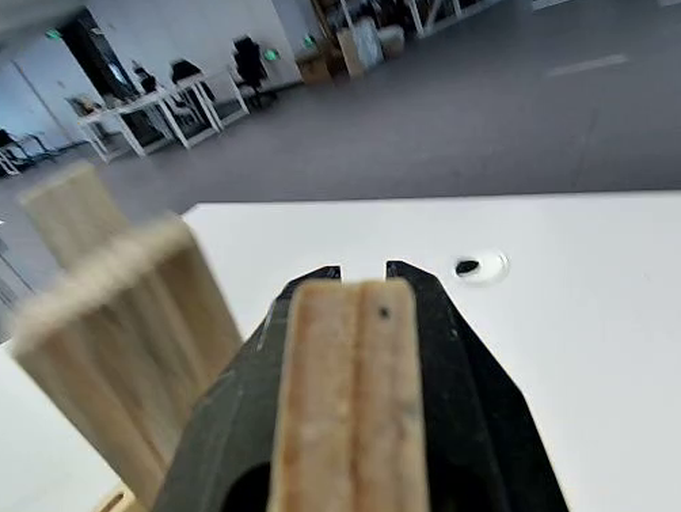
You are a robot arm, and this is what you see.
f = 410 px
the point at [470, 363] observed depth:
2.3 inches
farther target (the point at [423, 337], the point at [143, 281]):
the point at [143, 281]
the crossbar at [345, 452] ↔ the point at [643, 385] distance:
10.8 inches
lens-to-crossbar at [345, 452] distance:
1.9 inches
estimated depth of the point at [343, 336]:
2.2 inches
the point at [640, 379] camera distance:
9.8 inches
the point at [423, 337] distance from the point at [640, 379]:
10.3 inches
